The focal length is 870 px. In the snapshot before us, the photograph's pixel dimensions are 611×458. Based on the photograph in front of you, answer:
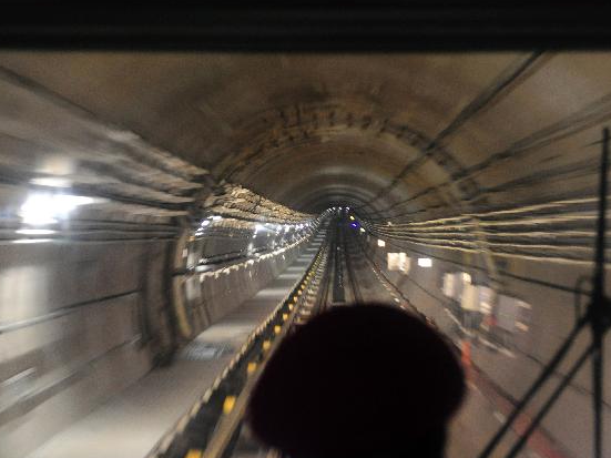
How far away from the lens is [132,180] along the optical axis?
7762 millimetres

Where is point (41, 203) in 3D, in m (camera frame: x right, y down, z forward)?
(-1.65, -0.16, 5.55)

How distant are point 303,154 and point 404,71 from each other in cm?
701

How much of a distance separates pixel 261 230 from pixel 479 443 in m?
16.7

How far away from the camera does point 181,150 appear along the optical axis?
7.69 m

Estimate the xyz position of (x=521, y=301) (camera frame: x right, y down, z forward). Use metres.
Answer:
(1.92, 0.64, 7.69)

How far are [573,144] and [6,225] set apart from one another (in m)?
3.45

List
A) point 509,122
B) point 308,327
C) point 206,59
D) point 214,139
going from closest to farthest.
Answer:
1. point 308,327
2. point 206,59
3. point 509,122
4. point 214,139

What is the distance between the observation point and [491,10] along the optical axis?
108 inches

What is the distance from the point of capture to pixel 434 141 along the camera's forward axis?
798cm

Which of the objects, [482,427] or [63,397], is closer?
[482,427]

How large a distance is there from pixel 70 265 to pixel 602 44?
16.6 feet

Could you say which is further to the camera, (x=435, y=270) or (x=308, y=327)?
(x=435, y=270)

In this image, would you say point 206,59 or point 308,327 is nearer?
point 308,327

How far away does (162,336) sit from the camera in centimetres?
1091

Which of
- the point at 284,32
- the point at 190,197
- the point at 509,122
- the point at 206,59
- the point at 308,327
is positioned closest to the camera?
the point at 308,327

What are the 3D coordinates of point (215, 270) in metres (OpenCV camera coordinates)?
(-1.55, 0.71, 15.15)

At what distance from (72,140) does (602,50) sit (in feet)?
12.7

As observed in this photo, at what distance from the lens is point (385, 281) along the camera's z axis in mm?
15337

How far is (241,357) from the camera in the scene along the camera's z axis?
38.3 feet

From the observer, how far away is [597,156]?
5.31 m

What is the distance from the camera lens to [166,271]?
36.3ft

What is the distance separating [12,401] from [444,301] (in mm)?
5755
